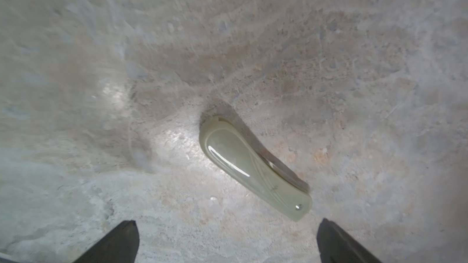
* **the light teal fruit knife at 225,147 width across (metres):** 0.019
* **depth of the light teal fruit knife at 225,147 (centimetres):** 10.8
